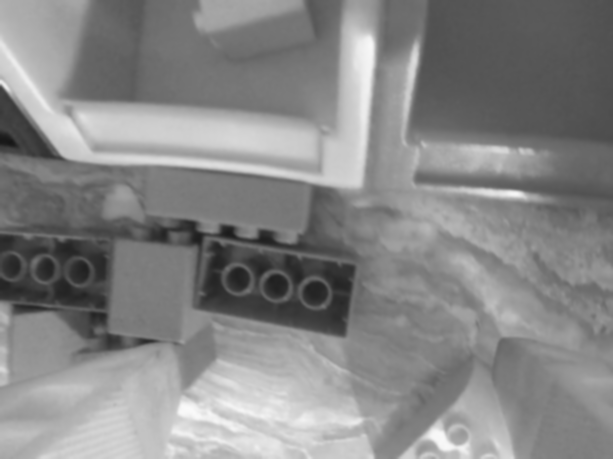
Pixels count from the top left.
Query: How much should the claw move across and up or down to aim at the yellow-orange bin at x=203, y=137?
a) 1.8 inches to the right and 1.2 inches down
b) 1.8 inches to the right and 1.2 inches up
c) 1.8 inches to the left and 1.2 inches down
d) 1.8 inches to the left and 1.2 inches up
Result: d)
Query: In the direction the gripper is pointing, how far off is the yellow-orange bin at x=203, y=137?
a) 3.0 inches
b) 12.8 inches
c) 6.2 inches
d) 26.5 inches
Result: a)
